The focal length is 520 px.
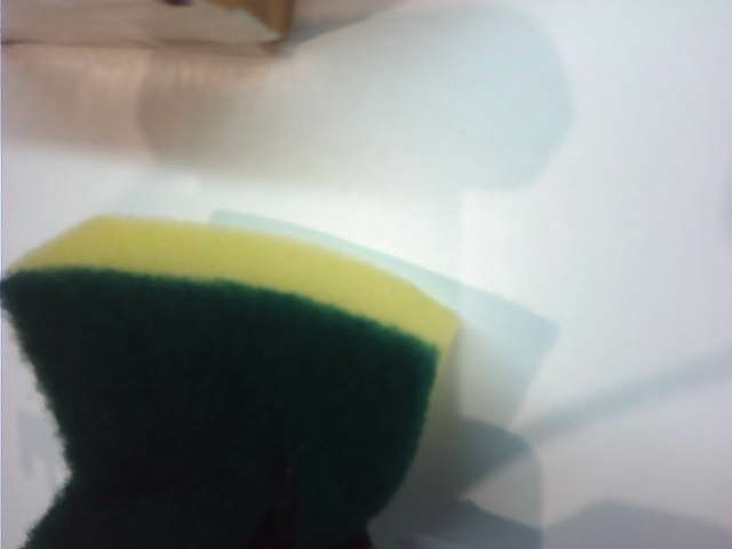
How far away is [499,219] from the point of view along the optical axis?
0.08 meters

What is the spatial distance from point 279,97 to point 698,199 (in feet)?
0.23

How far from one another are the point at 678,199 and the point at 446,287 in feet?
0.12

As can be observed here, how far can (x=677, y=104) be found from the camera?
0.07m

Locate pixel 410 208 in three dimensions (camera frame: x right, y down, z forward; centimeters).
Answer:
(0.6, -1.1, 8.9)

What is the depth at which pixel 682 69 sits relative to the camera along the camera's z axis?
0.07 metres

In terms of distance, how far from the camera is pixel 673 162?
73mm

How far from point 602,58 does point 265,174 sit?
60 millimetres

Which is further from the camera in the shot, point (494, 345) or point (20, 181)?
point (20, 181)

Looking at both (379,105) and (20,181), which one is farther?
(20,181)

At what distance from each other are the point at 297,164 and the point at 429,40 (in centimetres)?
3.1

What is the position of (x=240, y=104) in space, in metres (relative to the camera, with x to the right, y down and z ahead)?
(-0.025, -0.032, 0.100)

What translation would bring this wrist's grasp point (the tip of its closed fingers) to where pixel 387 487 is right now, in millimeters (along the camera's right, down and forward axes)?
(12, 3, 1)

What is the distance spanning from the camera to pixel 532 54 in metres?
0.08

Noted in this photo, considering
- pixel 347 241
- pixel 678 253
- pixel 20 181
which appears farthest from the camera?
pixel 20 181

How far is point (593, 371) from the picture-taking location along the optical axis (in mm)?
80

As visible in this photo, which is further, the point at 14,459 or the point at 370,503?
the point at 14,459

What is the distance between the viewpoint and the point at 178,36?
3.81 inches

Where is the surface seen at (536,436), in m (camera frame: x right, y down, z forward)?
(0.027, 0.026, 0.085)

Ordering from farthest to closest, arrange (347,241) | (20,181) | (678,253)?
1. (20,181)
2. (347,241)
3. (678,253)

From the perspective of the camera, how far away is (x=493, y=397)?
0.285 feet

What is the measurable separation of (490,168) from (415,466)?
54mm

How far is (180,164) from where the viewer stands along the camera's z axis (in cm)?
10.8

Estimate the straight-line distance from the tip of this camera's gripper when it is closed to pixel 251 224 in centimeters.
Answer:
5.0

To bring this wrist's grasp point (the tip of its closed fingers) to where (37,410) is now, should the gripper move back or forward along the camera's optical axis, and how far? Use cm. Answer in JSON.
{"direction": "forward", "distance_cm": 4.3}

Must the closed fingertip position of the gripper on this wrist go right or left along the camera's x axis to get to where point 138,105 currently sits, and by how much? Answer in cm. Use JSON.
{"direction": "left", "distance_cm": 4.1}

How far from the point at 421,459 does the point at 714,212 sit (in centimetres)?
6.1
